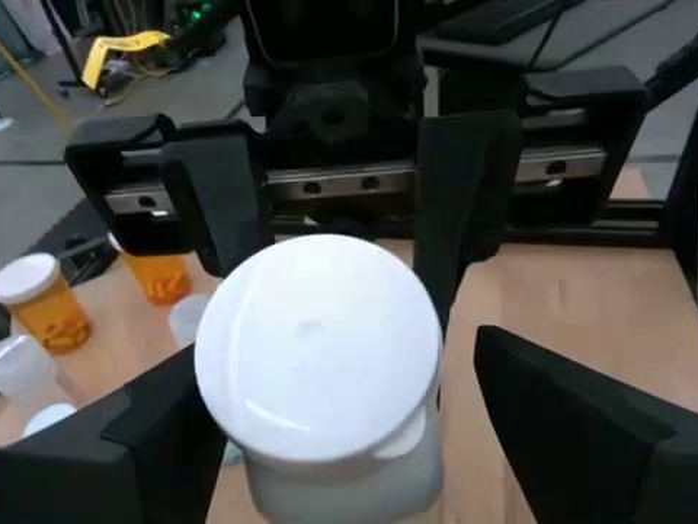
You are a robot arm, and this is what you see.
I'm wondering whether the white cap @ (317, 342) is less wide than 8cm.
Yes.
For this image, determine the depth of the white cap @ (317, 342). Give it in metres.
0.077m.
